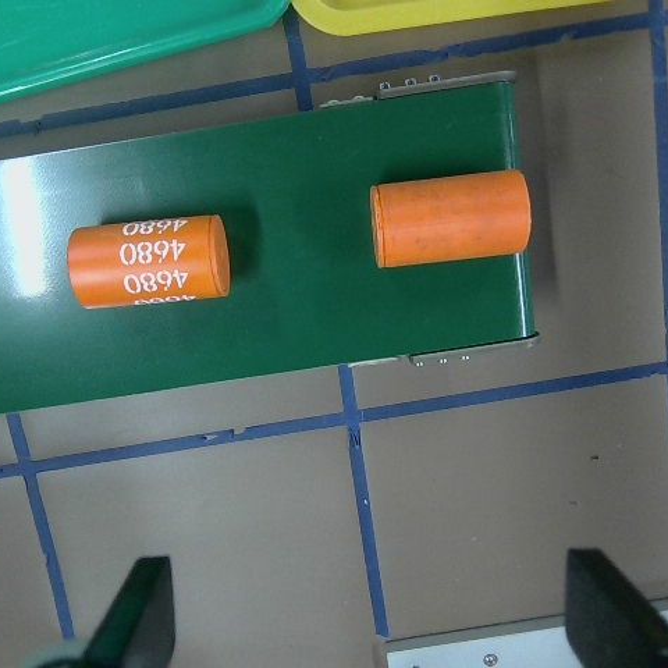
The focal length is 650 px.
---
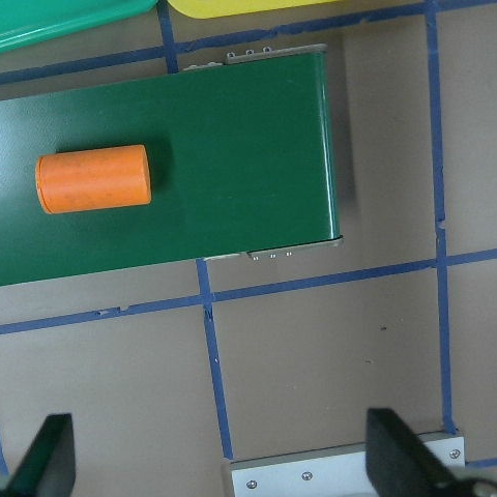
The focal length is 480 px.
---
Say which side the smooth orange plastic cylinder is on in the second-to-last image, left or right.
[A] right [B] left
[A] right
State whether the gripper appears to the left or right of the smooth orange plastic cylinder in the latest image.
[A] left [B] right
[B] right
